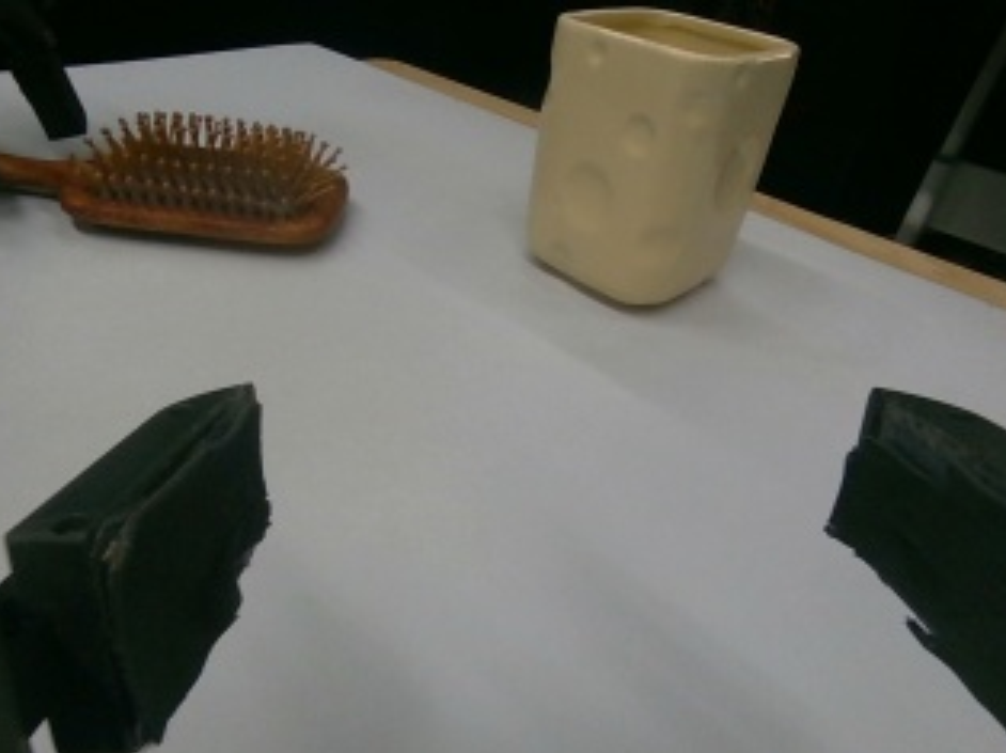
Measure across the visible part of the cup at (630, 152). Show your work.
Actual span: about 9.7 cm
Endpoints: (540, 130), (755, 184)
Span in pixels = sqrt((755 - 540)^2 + (184 - 130)^2) = 222 px
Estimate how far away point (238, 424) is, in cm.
8.2
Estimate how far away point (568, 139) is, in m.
0.295
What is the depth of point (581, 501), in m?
0.220
